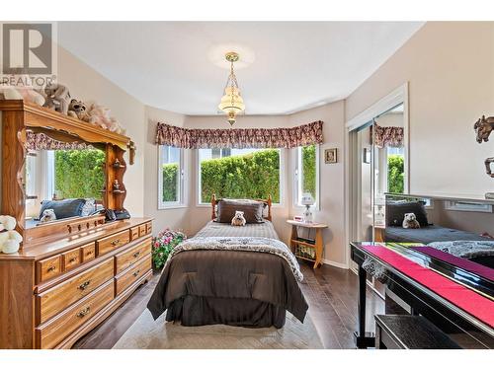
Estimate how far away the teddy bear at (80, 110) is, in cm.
235.5
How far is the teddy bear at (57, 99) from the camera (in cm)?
211.7
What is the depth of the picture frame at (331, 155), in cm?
396.3
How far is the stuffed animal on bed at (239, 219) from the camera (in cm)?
384.6
